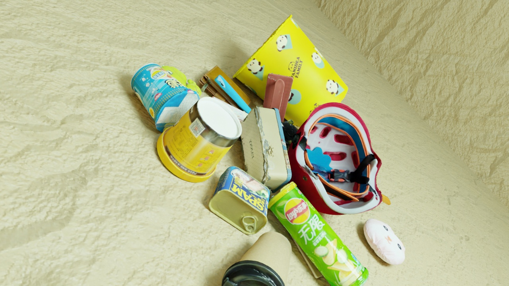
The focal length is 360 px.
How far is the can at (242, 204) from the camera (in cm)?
64.8
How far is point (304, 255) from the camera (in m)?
0.763
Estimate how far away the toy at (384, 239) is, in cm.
89.3
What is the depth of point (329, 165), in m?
0.726
